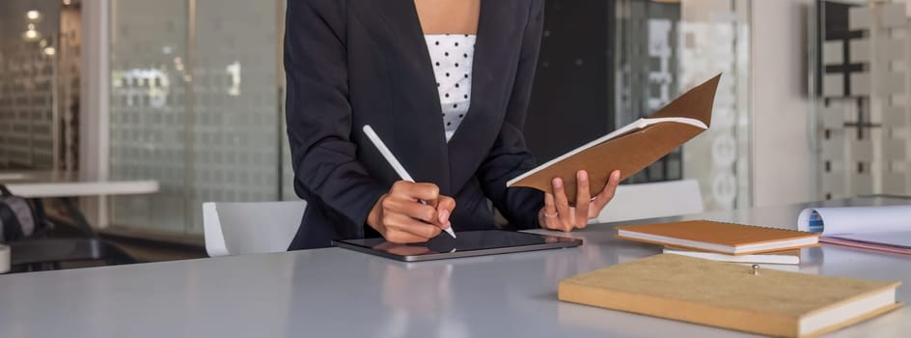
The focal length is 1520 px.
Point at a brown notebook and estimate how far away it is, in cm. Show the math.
Location: (628, 144)
Edge pixels: (507, 184), (711, 105)
Size in pixels = √((711 - 507)² + (184 - 105)²) = 219 px
Physical size ≈ 22.3 cm
Distance = focal length · physical size / size in pixels = 1520 · 22.3 / 219 = 154.8 cm
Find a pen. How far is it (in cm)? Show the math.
Location: (394, 162)
Edge pixels: (364, 125), (455, 237)
Size in pixels = √((455 - 364)² + (237 - 125)²) = 144 px
Physical size ≈ 14.4 cm
Distance = focal length · physical size / size in pixels = 1520 · 14.4 / 144 = 152.0 cm
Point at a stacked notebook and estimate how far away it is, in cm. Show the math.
Location: (725, 241)
Edge pixels: (617, 234), (815, 245)
Size in pixels = √((815 - 617)² + (245 - 234)²) = 198 px
Physical size ≈ 18.9 cm
Distance = focal length · physical size / size in pixels = 1520 · 18.9 / 198 = 145.1 cm
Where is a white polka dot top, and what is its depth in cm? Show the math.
Location: (452, 75)
Edge pixels: (448, 141), (450, 34)
Size in pixels = √((450 - 448)² + (141 - 34)²) = 107 px
Physical size ≈ 12.8 cm
Distance = focal length · physical size / size in pixels = 1520 · 12.8 / 107 = 181.8 cm
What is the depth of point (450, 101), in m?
1.810
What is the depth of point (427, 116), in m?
1.759
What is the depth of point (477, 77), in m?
1.789
